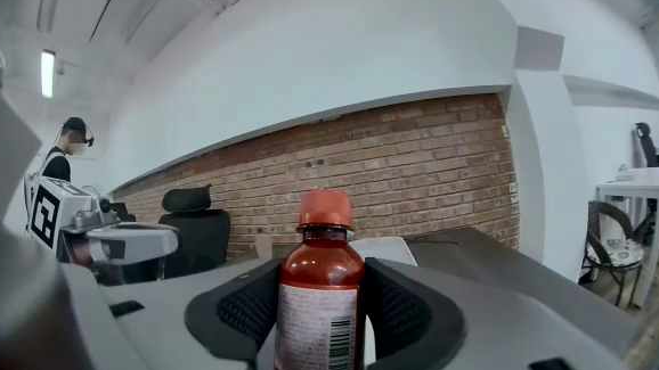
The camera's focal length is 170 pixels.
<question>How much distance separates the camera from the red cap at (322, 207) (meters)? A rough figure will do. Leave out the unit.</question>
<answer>0.09</answer>
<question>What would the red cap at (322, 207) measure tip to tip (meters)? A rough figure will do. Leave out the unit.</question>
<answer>0.03</answer>
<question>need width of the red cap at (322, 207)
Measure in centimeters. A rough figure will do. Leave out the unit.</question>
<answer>2</answer>
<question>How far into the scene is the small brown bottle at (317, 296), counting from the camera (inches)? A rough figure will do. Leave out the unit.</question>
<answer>3</answer>
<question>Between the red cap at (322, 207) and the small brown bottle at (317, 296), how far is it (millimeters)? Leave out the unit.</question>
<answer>43</answer>
